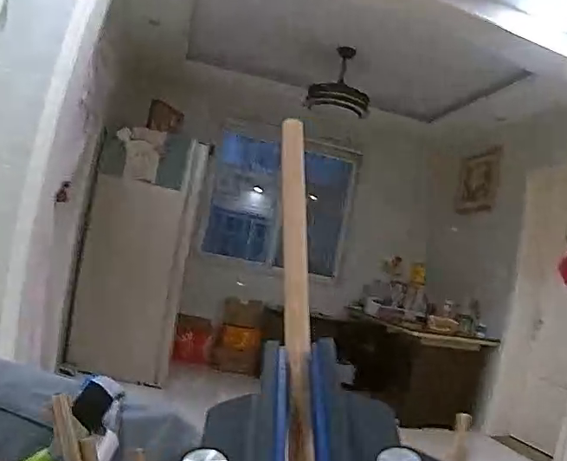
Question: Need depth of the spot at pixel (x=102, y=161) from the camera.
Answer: about 349.5 centimetres

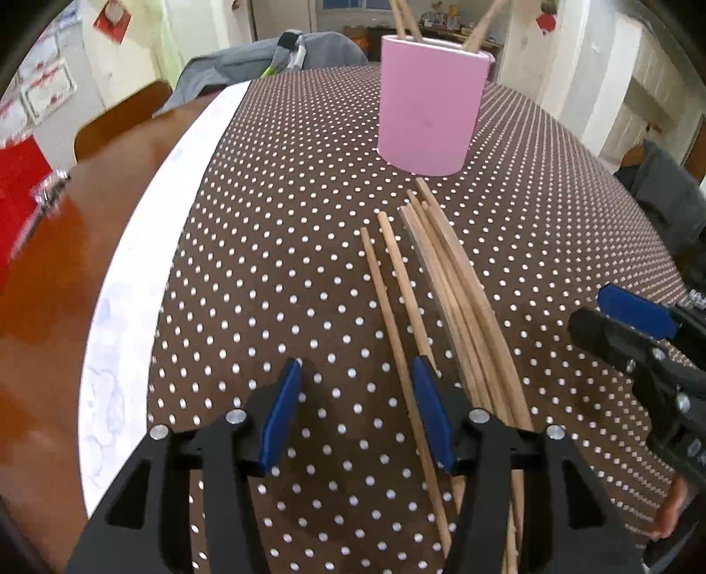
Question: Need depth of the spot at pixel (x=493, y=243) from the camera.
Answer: about 16.4 centimetres

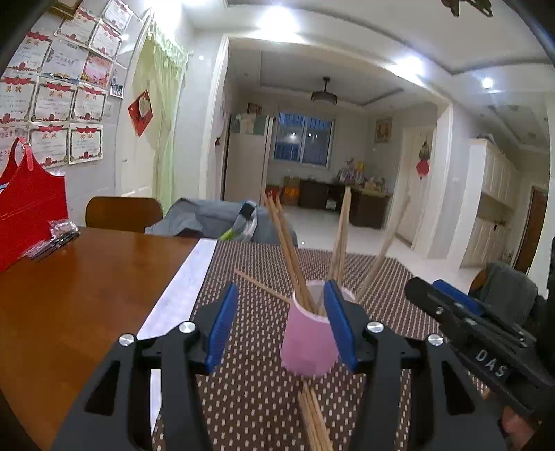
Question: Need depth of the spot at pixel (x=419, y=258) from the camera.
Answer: about 263.7 centimetres

